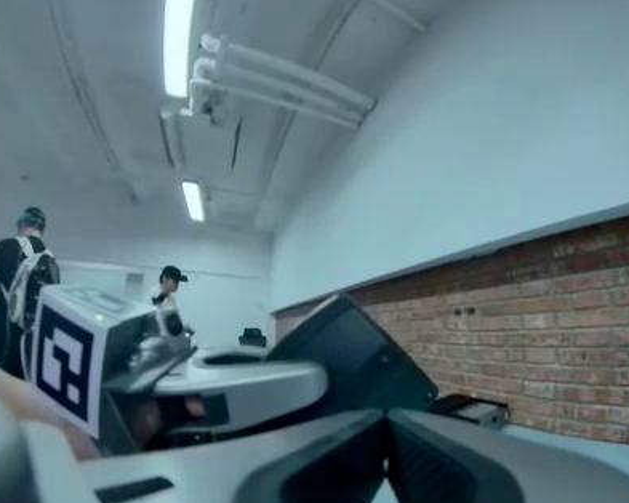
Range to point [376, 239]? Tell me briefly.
About 1.35 meters from the camera.

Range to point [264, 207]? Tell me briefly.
About 4.27 meters from the camera.

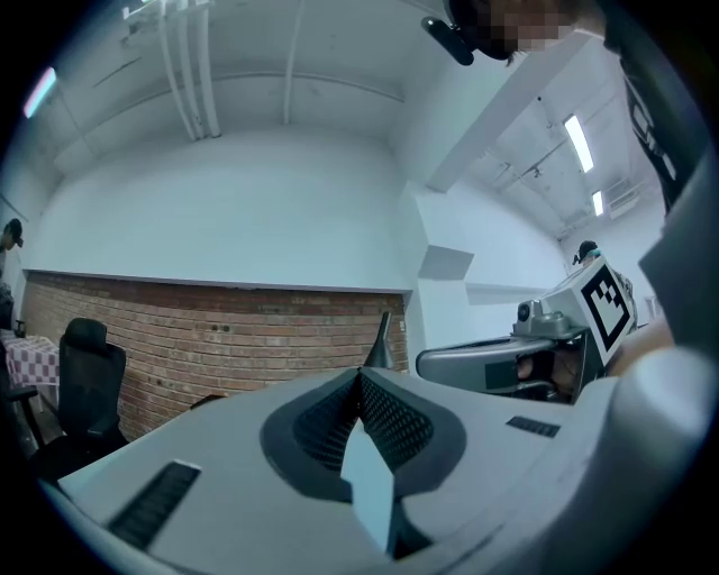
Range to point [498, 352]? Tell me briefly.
About 0.09 meters from the camera.

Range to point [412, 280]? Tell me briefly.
About 1.00 meters from the camera.

